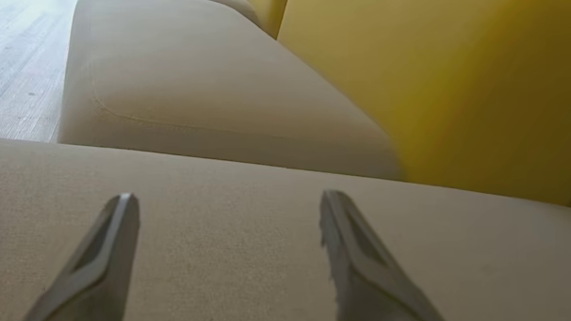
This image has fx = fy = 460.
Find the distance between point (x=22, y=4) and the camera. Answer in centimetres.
approx. 198.5 cm
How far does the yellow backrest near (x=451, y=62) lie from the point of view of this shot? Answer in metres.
approx. 0.818 m
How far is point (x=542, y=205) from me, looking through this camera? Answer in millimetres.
approx. 718 mm
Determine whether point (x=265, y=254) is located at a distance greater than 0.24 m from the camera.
yes
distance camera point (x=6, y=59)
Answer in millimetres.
approx. 1416 mm
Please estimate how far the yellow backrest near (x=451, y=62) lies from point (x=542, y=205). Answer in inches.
approx. 10.5 in
